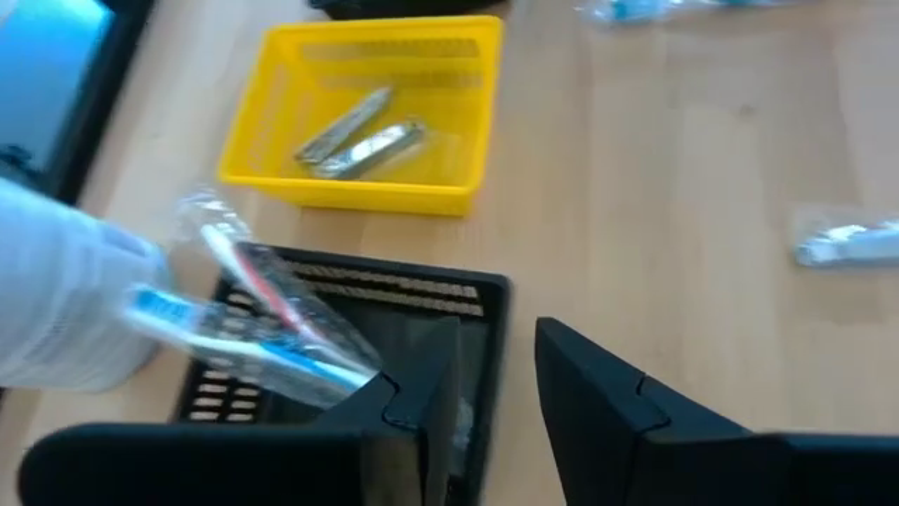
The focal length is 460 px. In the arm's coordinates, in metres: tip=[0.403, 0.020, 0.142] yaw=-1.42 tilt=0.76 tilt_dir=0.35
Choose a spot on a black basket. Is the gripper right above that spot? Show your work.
Black basket: at (391, 295)
Going straight down, the gripper lands at: (523, 395)
Offset right in the picture ≈ -0.068 m
Offset up in the picture ≈ 0.052 m
Picture right, in the arm's axes = (cos(yaw), sin(yaw)) = (cos(-1.42), sin(-1.42)) = (0.150, -0.989)
Picture up, in the arm's axes = (-sin(yaw), cos(yaw)) = (0.989, 0.150)
Move = offset right × picture right + offset up × picture up = -0.068 × (0.150, -0.989) + 0.052 × (0.989, 0.150) = (0.041, 0.075) m
Goal = tip + move = (0.403, 0.020) + (0.041, 0.075) = (0.444, 0.095) m
Length of the move = √(0.041² + 0.075²) = 0.085 m
Lined up (within 0.02 m)? 0.085 ≥ 0.02, so no
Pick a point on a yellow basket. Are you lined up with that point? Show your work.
Yellow basket: at (329, 62)
Going straight down, the gripper lands at: (523, 395)
Offset right in the picture ≈ -0.115 m
Offset up in the picture ≈ 0.211 m
Picture right, in the arm's axes = (cos(yaw), sin(yaw)) = (cos(-1.42), sin(-1.42)) = (0.150, -0.989)
Picture up, in the arm's axes = (-sin(yaw), cos(yaw)) = (0.989, 0.150)
Move = offset right × picture right + offset up × picture up = -0.115 × (0.150, -0.989) + 0.211 × (0.989, 0.150) = (0.191, 0.145) m
Goal = tip + move = (0.403, 0.020) + (0.191, 0.145) = (0.594, 0.165) m
Length of the move = √(0.191² + 0.145²) = 0.240 m
Lined up (within 0.02 m)? 0.240 ≥ 0.02, so no
